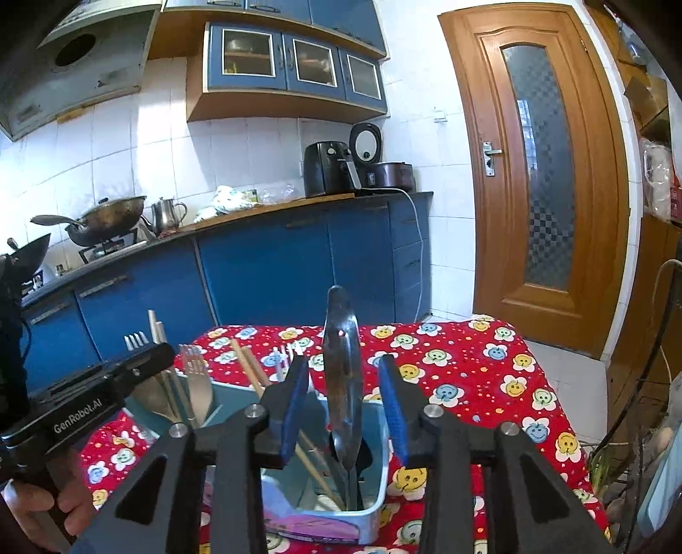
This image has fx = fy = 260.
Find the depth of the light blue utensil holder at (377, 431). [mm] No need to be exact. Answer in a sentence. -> Its depth is about 142 mm.
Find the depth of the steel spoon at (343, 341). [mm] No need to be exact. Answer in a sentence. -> Its depth is about 136 mm.
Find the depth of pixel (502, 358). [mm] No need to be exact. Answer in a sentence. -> Its depth is about 297 mm.
